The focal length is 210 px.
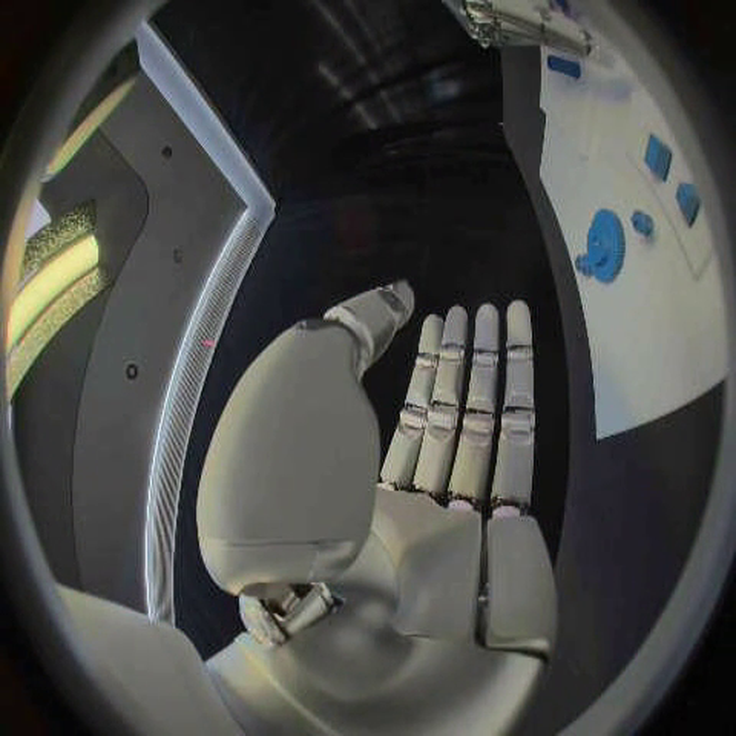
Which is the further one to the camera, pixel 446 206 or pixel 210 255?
pixel 210 255

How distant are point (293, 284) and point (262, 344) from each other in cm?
28.6

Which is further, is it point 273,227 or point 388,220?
point 273,227

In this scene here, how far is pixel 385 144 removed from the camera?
1.012 m

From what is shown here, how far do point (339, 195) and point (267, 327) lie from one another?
28.82 inches

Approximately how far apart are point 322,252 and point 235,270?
28.36 inches

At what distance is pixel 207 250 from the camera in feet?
3.548

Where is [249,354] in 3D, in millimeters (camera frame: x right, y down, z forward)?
(-628, -51, 976)

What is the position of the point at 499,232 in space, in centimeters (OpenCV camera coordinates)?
(49.8, -41.7, 64.9)

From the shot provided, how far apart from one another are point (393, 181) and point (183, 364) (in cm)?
149.7

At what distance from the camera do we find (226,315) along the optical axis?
116.1 centimetres

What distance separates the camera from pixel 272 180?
4.161 feet

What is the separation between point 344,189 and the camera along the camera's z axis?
1057mm

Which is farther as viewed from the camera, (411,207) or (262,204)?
(262,204)

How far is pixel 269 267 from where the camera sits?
44.06 inches

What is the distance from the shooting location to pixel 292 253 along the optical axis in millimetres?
1068

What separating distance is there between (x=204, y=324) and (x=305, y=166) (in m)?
1.108

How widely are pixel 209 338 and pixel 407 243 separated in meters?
1.246

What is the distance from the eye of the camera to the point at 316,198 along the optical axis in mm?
1143

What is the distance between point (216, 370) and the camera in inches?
41.84

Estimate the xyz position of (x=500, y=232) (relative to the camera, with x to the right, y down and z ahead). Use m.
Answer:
(0.503, -0.416, 0.646)
